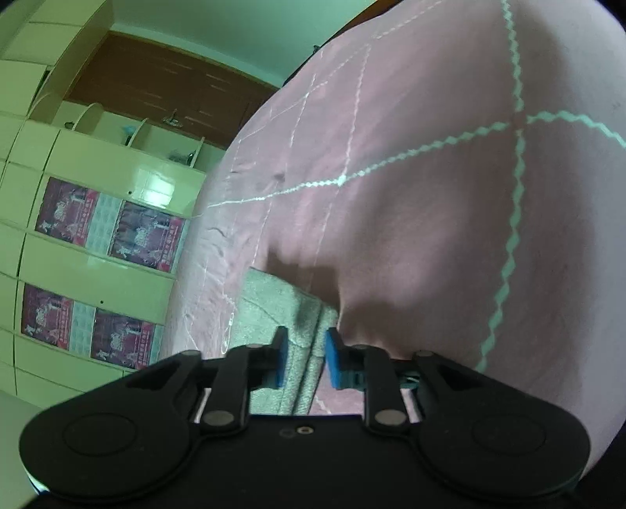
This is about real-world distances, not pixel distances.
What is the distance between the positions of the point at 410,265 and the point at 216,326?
34.2cm

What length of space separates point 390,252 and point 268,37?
8.542 ft

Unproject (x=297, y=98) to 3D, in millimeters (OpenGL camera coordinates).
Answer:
(-13, 241, -366)

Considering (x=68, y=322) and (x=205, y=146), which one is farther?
(x=205, y=146)

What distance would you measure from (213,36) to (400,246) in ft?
9.353

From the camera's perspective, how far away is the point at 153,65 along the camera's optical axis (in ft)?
6.229

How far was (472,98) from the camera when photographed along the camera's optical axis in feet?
0.374

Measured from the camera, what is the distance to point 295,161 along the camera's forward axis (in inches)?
11.59

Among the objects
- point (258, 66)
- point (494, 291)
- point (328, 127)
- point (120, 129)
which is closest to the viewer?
point (494, 291)

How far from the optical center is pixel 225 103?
2268 mm

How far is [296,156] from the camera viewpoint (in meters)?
0.296

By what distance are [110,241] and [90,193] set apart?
0.367 meters

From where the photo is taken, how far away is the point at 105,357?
1.654 m

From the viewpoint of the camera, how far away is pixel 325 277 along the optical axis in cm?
18.8

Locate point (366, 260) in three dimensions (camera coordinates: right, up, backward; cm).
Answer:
(3.4, 0.4, -16.0)

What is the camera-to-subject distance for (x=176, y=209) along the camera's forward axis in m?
1.817

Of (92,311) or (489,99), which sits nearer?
(489,99)

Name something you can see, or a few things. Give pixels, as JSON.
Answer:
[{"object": "pants", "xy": [274, 305]}]
